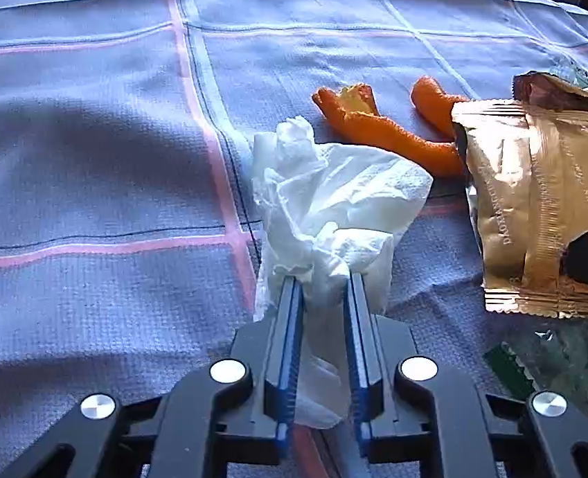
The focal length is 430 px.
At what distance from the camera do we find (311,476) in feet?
0.361

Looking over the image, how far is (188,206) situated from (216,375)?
0.297 ft

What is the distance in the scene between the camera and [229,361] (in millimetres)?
84

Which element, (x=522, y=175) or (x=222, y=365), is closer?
(x=222, y=365)

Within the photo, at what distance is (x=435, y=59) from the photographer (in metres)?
0.259

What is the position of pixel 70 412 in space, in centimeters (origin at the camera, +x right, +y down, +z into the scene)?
(-4.2, 3.4, 6.8)

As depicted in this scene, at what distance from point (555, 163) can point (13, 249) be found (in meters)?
0.210

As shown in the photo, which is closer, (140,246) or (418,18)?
(140,246)

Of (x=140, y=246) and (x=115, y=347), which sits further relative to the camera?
(x=140, y=246)

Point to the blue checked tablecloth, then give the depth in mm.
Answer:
(39,148), 152 mm

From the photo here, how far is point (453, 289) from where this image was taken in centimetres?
15.5

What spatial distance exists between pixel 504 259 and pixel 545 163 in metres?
0.044

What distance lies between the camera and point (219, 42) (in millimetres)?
226

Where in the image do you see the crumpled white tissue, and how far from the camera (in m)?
[336, 204], 0.137 m

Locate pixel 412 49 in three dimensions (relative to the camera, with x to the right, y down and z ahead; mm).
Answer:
(80, -127, 261)

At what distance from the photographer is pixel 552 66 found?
0.957ft

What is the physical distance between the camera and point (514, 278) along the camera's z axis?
145mm

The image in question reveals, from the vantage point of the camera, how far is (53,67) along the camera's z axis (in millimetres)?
189

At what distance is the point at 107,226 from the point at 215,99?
87mm
